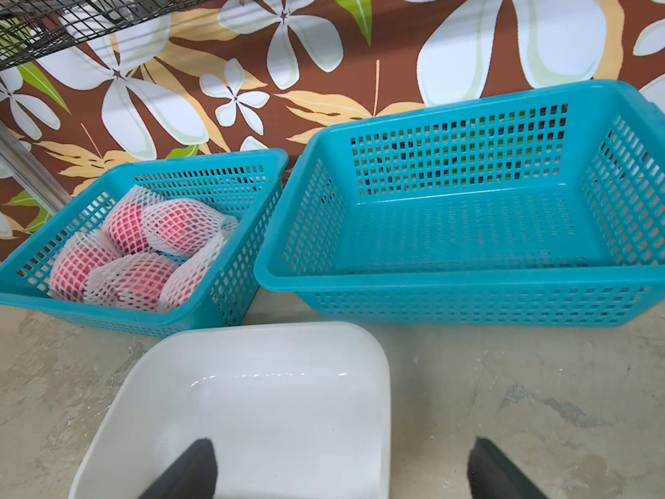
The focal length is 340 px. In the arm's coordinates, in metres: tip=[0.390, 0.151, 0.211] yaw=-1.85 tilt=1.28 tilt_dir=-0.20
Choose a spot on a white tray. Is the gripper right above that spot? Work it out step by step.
White tray: at (277, 389)
Spot straight below the gripper: below the picture
Offset right in the picture ~ -0.115 m
Offset up in the picture ~ 0.128 m
Picture right, in the arm's axes = (cos(yaw), sin(yaw)) = (cos(-1.85), sin(-1.85)) = (-0.276, -0.961)
Picture up, in the arm's axes = (-sin(yaw), cos(yaw)) = (0.961, -0.276)
Move = offset right * picture right + offset up * picture up = -0.115 * (-0.276, -0.961) + 0.128 * (0.961, -0.276) = (0.155, 0.075) m
Goal = tip + move = (0.390, 0.151) + (0.155, 0.075) = (0.545, 0.226) m
Length of the move = sqrt(0.155**2 + 0.075**2) = 0.172 m
Lined up (within 0.02 m)? 0.172 >= 0.02, so no
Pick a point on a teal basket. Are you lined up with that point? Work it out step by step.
Teal basket: at (539, 207)
Spot straight below the gripper: below the picture
Offset right in the picture ~ 0.196 m
Offset up in the picture ~ 0.305 m
Picture right, in the arm's axes = (cos(yaw), sin(yaw)) = (cos(-1.85), sin(-1.85)) = (-0.276, -0.961)
Picture up, in the arm's axes = (-sin(yaw), cos(yaw)) = (0.961, -0.276)
Move = offset right * picture right + offset up * picture up = 0.196 * (-0.276, -0.961) + 0.305 * (0.961, -0.276) = (0.239, -0.273) m
Goal = tip + move = (0.390, 0.151) + (0.239, -0.273) = (0.629, -0.122) m
Length of the move = sqrt(0.239**2 + (-0.273)**2) = 0.363 m
Lined up (within 0.02 m)? 0.363 >= 0.02, so no
